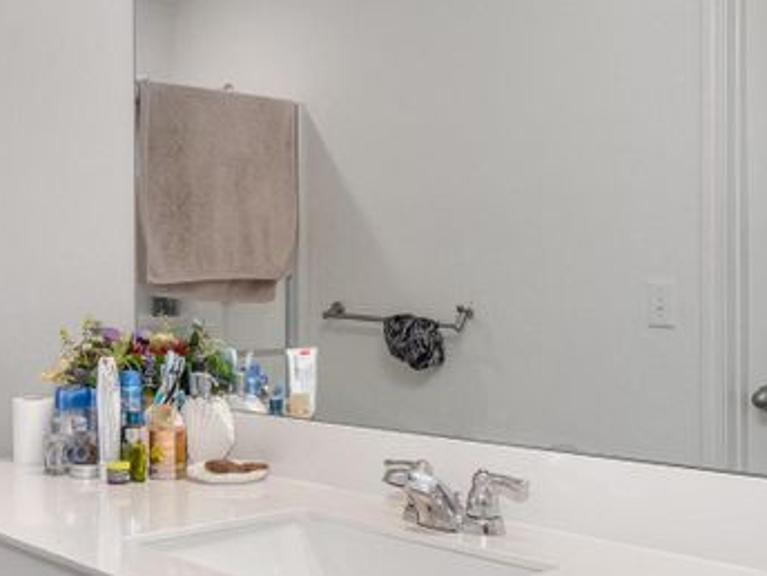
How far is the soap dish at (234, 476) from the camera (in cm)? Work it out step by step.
Edges: (187, 473), (269, 475)
Actual span ≈ 14.0 cm
Span in pixels = √((269 - 187)² + (475 - 473)²) = 82 px
Focal length ≈ 1060 px
Distance from the camera = focal length × actual span / span in pixels = 1060 × 14.0 / 82 = 181.0 cm
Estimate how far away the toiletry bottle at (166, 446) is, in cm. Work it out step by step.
Edges: (165, 402), (167, 480)
Actual span ≈ 13.6 cm
Span in pixels = √((167 - 165)² + (480 - 402)²) = 78 px
Distance from the camera = focal length × actual span / span in pixels = 1060 × 13.6 / 78 = 184.8 cm
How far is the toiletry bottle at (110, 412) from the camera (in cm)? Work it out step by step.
Edges: (107, 356), (111, 467)
Actual span ≈ 19.4 cm
Span in pixels = √((111 - 107)² + (467 - 356)²) = 111 px
Distance from the camera = focal length × actual span / span in pixels = 1060 × 19.4 / 111 = 185.3 cm
